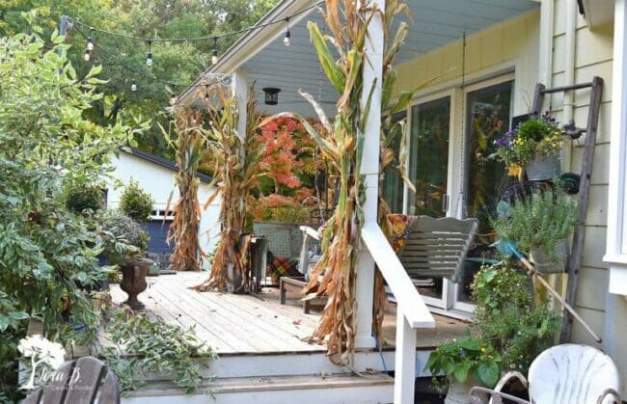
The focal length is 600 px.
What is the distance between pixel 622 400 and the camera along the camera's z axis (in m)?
3.48

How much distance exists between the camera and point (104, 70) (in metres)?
17.9

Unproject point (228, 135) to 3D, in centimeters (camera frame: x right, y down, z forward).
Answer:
(-95, -74, 663)

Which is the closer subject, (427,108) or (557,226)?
(557,226)

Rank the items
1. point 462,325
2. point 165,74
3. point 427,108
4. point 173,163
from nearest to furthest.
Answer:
1. point 462,325
2. point 427,108
3. point 173,163
4. point 165,74

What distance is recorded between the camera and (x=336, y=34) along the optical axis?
157 inches

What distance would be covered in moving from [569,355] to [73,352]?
2.85 metres

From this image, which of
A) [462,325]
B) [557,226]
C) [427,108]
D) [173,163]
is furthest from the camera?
[173,163]

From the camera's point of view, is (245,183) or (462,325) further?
(245,183)

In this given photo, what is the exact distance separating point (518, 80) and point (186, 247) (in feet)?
19.2

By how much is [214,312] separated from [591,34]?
141 inches

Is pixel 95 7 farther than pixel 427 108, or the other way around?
pixel 95 7

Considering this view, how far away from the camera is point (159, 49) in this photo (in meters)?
19.2

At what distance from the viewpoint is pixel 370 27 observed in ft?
12.7

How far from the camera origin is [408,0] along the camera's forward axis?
4789 millimetres

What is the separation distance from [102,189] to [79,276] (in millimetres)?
1585

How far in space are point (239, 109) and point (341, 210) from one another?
3.29 metres

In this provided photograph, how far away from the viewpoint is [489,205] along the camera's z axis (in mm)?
5309

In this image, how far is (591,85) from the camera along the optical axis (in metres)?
3.73

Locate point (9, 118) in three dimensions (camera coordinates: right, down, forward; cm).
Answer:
(-181, -50, 356)

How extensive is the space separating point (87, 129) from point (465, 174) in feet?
11.1

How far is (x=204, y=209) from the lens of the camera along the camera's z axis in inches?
261

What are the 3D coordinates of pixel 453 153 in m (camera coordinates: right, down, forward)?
(1.36, -0.47, 5.81)
